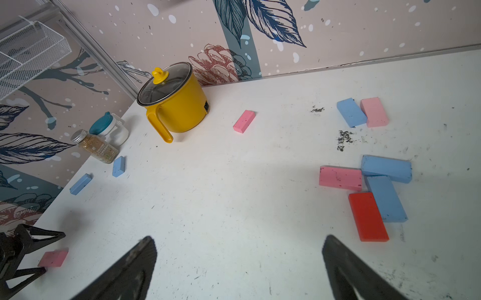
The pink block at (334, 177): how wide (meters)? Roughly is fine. 0.03
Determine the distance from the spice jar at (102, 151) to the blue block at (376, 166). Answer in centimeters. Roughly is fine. 70
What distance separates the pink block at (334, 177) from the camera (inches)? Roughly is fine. 11
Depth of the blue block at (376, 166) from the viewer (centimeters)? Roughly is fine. 27
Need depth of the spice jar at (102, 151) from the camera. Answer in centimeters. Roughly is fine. 53
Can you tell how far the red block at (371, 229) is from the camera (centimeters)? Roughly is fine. 23
